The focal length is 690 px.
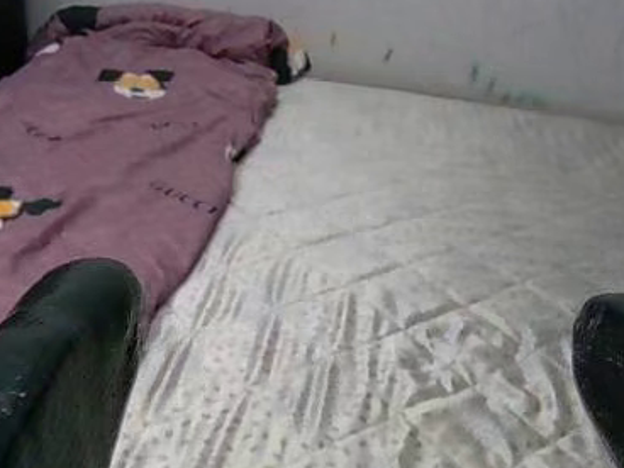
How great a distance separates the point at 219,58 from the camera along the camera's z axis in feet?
4.480

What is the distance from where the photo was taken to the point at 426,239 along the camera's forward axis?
0.900 meters

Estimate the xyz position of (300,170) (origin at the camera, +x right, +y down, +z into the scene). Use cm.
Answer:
(-1.7, -9.5, 105.1)

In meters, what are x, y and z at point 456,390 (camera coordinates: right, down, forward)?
(0.137, 0.149, 0.645)

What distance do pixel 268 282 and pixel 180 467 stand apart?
11.03 inches

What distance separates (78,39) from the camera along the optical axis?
1371 millimetres

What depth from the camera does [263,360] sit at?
0.659 m

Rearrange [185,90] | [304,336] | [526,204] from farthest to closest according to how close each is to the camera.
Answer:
[185,90]
[526,204]
[304,336]

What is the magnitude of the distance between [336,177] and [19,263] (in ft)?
1.605

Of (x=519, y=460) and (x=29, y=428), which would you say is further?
(x=519, y=460)

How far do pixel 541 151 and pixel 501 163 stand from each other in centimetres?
12.0

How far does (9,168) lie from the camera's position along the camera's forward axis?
920 millimetres

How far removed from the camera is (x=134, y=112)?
1.115 metres

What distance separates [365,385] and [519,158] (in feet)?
2.281

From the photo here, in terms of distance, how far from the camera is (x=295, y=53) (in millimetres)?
1429

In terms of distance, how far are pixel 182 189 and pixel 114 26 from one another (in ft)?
2.173

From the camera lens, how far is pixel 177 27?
4.587 ft

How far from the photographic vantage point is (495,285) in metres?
0.819

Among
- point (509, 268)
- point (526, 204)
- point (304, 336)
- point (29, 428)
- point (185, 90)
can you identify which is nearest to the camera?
point (29, 428)

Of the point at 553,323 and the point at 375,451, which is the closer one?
the point at 375,451

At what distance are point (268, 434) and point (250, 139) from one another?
0.622 m

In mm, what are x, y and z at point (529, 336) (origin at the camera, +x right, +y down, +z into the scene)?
(234, 111, 734)

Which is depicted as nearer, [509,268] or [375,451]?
[375,451]
